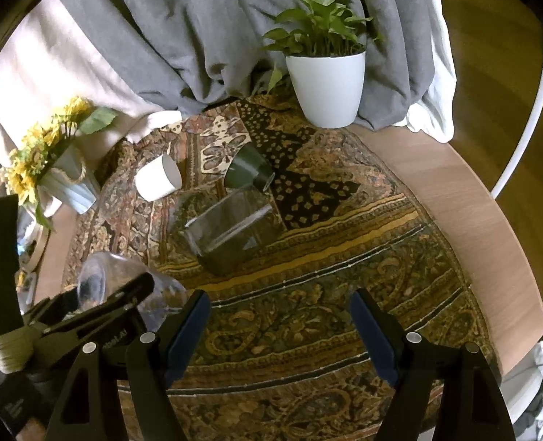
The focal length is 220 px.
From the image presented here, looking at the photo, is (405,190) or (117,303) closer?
(117,303)

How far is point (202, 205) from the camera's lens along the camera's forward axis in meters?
0.335

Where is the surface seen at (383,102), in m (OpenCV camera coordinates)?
(0.203, -0.223, 0.334)

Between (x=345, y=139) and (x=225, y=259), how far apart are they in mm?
290

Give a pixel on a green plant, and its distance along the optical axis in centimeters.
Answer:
(327,85), 30.6 centimeters

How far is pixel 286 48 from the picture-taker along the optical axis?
0.278 metres

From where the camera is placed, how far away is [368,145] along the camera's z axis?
345mm

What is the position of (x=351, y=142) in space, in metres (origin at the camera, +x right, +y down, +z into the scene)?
(0.138, -0.138, 0.355)

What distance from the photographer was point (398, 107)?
32.1 centimetres

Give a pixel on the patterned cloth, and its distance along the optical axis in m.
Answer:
(313, 273), 0.238 m

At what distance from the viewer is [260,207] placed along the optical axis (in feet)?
0.738

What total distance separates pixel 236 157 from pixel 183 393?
0.295m

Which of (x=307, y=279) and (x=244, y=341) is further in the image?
(x=307, y=279)

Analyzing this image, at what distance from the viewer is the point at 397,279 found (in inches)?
8.31

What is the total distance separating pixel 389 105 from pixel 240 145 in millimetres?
291

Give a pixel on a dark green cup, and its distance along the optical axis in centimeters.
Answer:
[249,168], 29.1 centimeters

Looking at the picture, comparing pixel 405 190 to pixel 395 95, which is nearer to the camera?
pixel 405 190

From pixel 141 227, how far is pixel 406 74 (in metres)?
0.517

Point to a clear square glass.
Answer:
(233, 226)

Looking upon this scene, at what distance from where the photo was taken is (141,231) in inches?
13.10

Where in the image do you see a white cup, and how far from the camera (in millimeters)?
(158, 177), 321 millimeters

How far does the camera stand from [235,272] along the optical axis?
0.257 m

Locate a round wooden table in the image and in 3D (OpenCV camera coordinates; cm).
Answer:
[458, 201], at (28.0, -3.4, 24.9)
